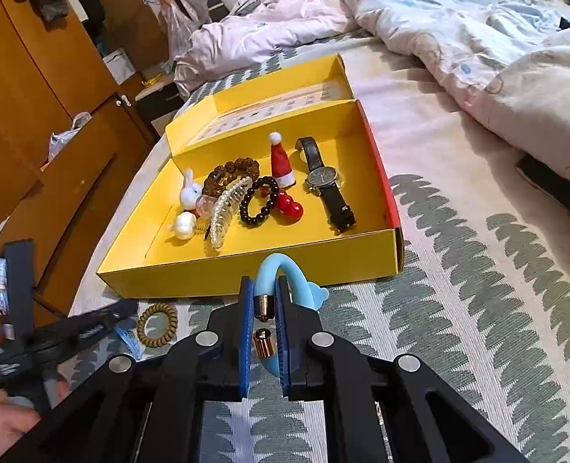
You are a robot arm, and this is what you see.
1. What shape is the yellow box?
It is rectangular, with an open top.
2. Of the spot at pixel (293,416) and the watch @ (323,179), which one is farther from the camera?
The watch @ (323,179).
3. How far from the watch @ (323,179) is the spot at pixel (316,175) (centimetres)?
1.5 centimeters.
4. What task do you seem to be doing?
Picking up accessories to put away
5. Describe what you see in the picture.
Black gripper fingers are at a light blue looped item on a bed with a grey leaf-patterned sheet, in front of an open yellow box holding a watch, bracelets and small ornaments.
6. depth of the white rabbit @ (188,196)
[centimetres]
34.6 centimeters.
